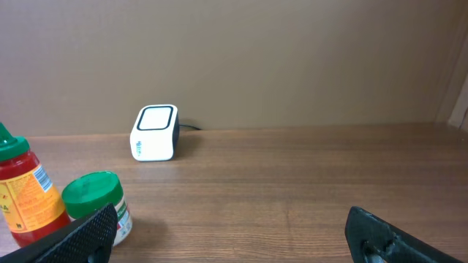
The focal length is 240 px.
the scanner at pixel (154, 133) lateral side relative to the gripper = left
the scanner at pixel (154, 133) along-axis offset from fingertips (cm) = 37.4
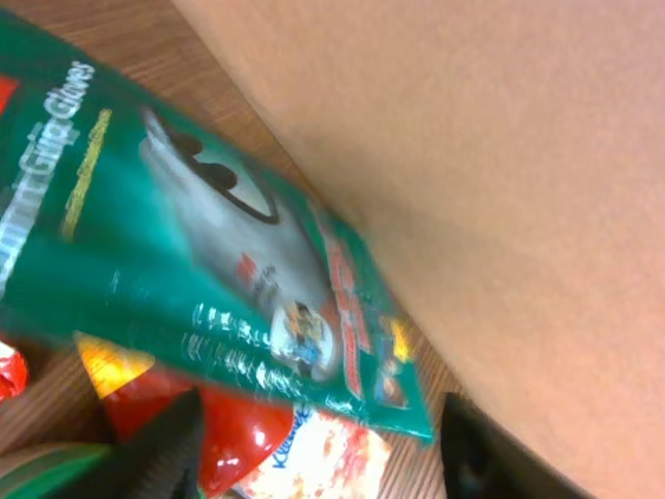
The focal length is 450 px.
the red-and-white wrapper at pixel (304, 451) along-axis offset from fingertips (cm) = 8.1
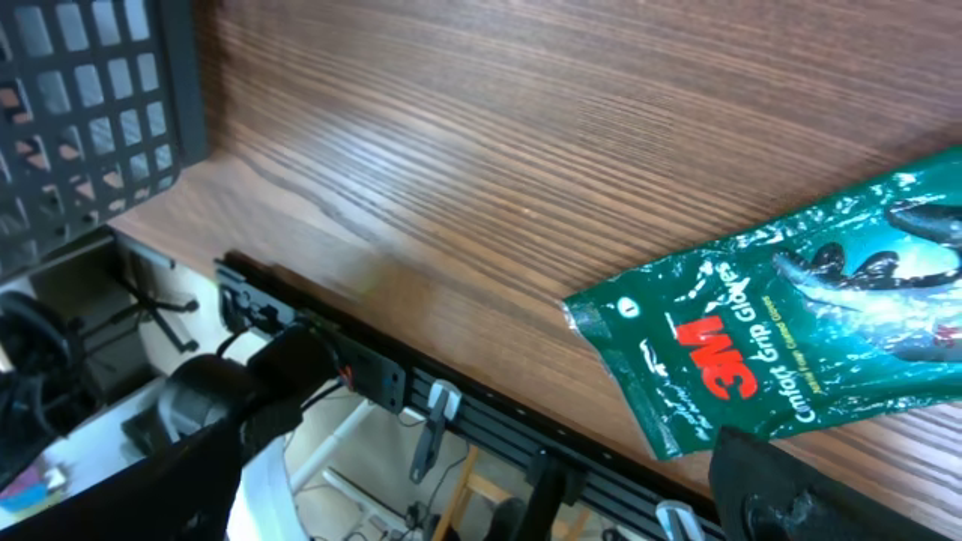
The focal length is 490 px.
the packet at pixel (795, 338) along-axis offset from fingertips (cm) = 15.4
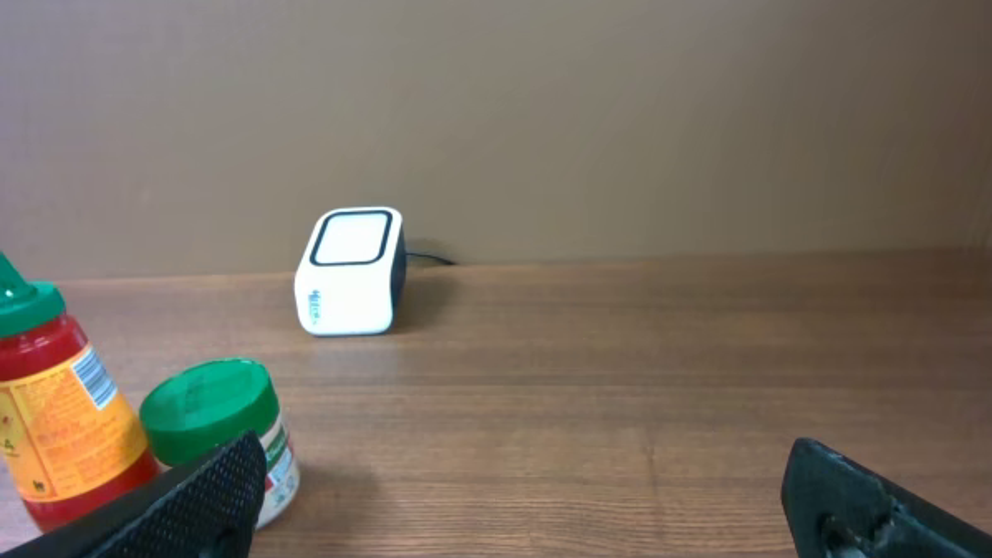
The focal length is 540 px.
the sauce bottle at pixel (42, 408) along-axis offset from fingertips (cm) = 13.6
